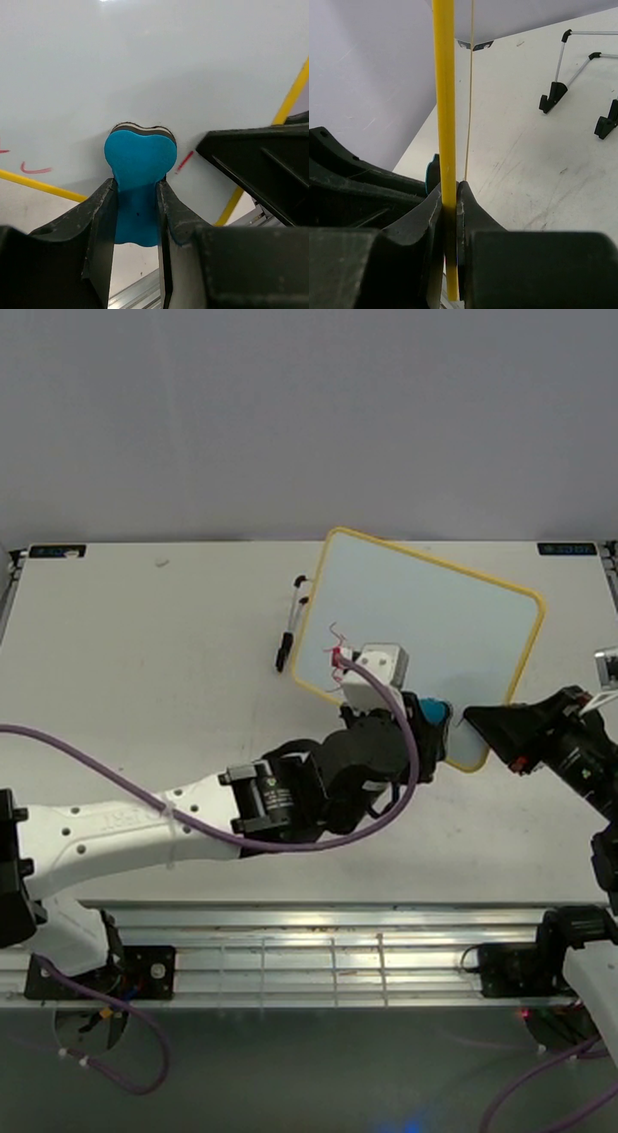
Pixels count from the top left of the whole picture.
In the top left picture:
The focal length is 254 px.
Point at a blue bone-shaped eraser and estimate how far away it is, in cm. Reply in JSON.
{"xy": [138, 151], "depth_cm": 13.0}
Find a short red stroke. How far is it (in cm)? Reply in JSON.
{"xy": [184, 161], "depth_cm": 14.9}
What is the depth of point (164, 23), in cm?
12.2
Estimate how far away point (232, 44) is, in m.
0.125
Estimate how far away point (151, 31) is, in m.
0.123
